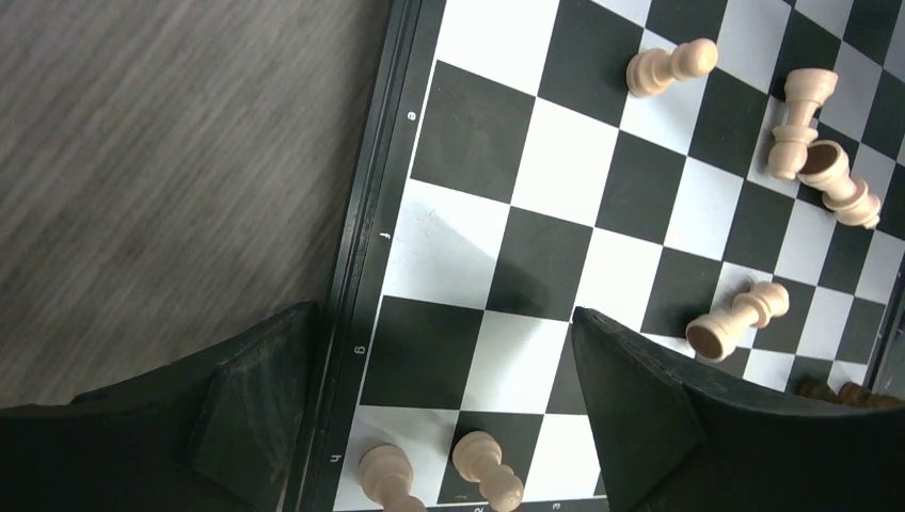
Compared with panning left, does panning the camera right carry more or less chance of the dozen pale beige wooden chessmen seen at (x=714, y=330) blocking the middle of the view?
more

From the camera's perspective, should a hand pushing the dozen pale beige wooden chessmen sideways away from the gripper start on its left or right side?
left

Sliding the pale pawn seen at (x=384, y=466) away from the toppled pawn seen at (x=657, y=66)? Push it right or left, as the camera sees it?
left

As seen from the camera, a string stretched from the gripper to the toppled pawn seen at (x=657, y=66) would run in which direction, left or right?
right

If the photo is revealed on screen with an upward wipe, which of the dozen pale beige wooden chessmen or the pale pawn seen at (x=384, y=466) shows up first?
the pale pawn

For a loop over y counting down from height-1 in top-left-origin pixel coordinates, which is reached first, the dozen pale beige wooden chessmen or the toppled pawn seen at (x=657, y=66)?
the dozen pale beige wooden chessmen

